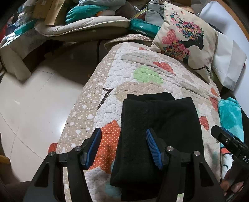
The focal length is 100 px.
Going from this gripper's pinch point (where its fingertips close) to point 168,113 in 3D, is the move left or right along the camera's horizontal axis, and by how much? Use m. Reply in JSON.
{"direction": "right", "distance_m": 0.074}

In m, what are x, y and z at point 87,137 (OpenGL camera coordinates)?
(-0.069, -0.063, -0.165)

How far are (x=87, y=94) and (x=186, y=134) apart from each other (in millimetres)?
238

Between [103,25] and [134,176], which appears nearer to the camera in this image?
[134,176]

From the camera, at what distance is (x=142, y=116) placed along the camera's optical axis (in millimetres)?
136

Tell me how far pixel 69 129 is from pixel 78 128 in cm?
3.1

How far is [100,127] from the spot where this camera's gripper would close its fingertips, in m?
0.065

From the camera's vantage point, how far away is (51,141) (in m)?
0.397

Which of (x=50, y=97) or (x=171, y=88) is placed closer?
(x=171, y=88)

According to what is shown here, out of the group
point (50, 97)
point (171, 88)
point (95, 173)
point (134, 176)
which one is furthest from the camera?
point (50, 97)

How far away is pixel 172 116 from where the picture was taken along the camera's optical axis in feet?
0.476

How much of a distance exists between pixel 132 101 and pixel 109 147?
90 mm

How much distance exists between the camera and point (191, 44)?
29.9cm

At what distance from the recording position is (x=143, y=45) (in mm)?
402

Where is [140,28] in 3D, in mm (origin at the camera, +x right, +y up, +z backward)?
(84, 395, -379)

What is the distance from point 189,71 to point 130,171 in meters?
0.494

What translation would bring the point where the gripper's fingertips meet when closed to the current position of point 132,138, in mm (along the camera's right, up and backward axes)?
(11, -9, 12)

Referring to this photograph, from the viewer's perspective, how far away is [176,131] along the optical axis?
13.4cm

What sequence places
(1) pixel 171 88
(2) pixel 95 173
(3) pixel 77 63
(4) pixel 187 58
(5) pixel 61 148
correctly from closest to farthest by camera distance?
1. (2) pixel 95 173
2. (5) pixel 61 148
3. (1) pixel 171 88
4. (4) pixel 187 58
5. (3) pixel 77 63

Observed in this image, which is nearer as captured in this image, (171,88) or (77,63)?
(171,88)

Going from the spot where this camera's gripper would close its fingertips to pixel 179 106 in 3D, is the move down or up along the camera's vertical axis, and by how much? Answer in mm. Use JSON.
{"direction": "up", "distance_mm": 31}

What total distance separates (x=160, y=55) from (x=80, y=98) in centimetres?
36.7

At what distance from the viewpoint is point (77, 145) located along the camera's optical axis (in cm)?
15.8

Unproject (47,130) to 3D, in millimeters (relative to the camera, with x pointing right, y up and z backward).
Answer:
(-457, -153, -421)

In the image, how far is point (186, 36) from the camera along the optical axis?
290mm

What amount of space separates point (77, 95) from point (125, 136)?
580 mm

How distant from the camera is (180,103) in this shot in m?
0.159
